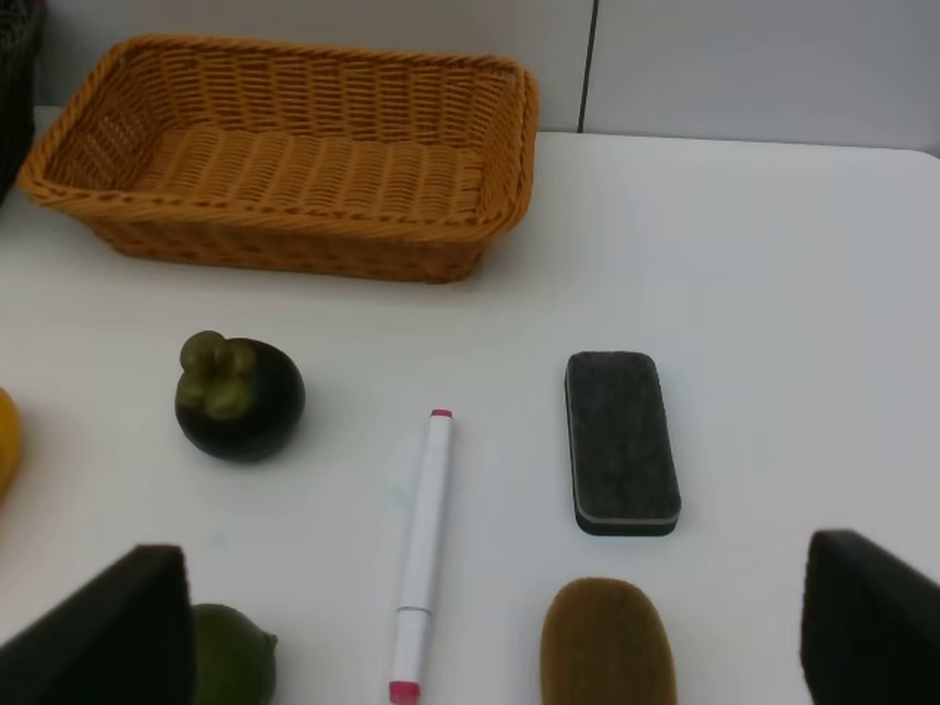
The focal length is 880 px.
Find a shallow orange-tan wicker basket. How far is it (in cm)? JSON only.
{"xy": [281, 250], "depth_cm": 52.6}
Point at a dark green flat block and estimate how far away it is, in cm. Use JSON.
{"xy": [620, 442], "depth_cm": 44.8}
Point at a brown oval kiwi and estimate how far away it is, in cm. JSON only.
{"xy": [605, 646], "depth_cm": 34.8}
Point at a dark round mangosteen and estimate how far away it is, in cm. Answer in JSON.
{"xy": [238, 398], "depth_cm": 41.8}
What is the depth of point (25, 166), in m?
0.516
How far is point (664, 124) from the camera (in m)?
0.675
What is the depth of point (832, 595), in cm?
12.0
